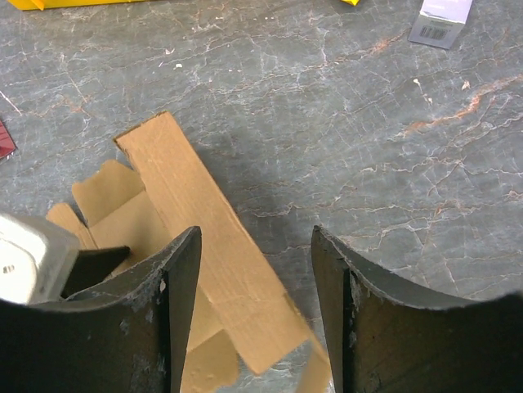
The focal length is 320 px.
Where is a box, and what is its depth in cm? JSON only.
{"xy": [442, 20], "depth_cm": 30.3}
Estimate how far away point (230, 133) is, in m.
0.350
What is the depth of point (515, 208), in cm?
29.4
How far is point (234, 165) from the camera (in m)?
0.342
